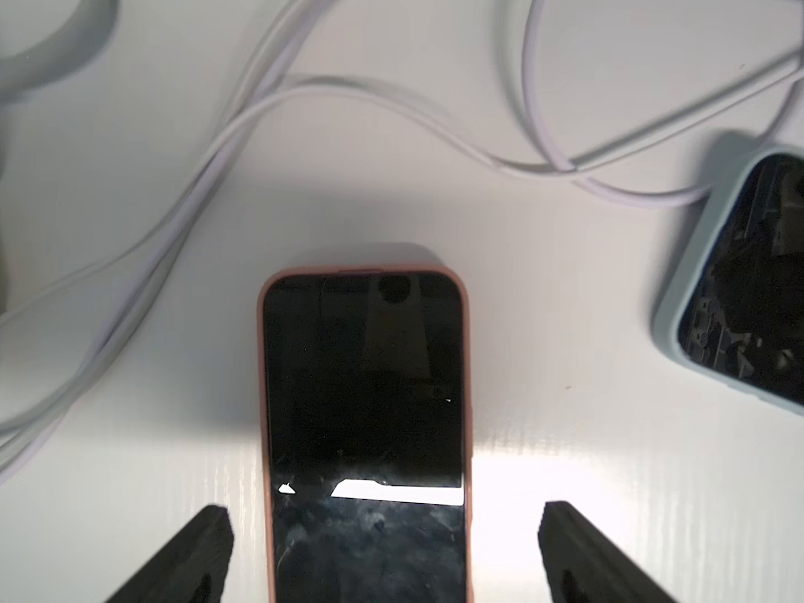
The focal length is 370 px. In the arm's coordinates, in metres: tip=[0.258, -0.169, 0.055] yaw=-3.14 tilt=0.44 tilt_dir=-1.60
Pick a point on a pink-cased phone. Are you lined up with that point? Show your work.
Pink-cased phone: pixel (364, 403)
Where the gripper would land: (386, 446)
Offset right in the picture ≈ -0.008 m
Offset up in the picture ≈ 0.013 m
Picture right, in the arm's axes = (cos(yaw), sin(yaw)) = (cos(-3.14), sin(-3.14)) = (-1.000, -0.002)
Picture up, in the arm's axes = (-sin(yaw), cos(yaw)) = (0.002, -1.000)
Move = offset right × picture right + offset up × picture up = -0.008 × (-1.000, -0.002) + 0.013 × (0.002, -1.000) = (0.008, -0.013) m
New position = tip + move = (0.258, -0.169) + (0.008, -0.013) = (0.266, -0.182) m
Length of the move = √(0.008² + (-0.013)²) = 0.015 m
Lined up (within 0.02 m)? 0.015 < 0.02, so yes
